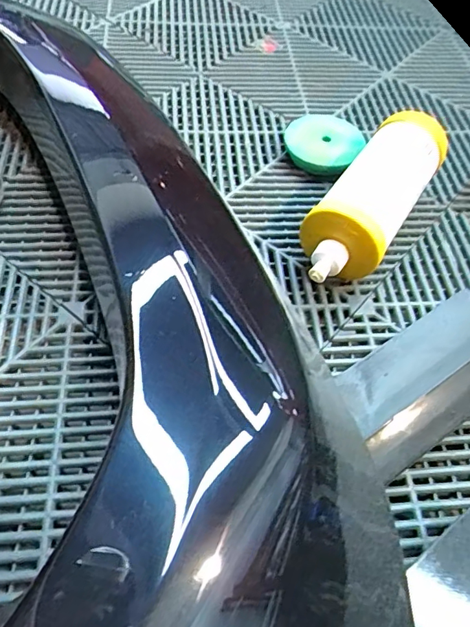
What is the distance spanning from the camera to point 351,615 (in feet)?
0.924

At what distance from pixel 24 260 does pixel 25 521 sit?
253 mm

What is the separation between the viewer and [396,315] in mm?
493

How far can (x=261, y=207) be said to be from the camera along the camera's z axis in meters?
0.583

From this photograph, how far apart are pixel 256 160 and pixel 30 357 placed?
361 mm

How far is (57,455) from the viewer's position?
15.54 inches

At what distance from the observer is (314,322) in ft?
1.606

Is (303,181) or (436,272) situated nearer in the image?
(436,272)

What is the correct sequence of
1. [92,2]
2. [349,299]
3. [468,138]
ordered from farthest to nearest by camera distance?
[92,2], [468,138], [349,299]

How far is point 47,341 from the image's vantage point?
45.2 cm

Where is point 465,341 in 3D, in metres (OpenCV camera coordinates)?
(0.218, 0.027, 0.468)

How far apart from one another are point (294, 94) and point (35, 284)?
45.2cm

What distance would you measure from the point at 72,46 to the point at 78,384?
512 millimetres

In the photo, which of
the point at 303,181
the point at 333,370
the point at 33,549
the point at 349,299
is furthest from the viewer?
the point at 303,181

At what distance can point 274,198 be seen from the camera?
587 millimetres

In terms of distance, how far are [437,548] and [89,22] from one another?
0.848 metres

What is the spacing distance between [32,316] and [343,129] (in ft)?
1.497

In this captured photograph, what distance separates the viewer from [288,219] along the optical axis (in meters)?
0.567

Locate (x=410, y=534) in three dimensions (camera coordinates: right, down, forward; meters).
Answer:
(0.135, 0.170, 0.383)

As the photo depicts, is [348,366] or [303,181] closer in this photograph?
[348,366]

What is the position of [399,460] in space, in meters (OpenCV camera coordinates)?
(0.130, 0.116, 0.391)

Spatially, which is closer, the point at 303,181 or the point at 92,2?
the point at 303,181

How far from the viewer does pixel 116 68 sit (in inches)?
25.54
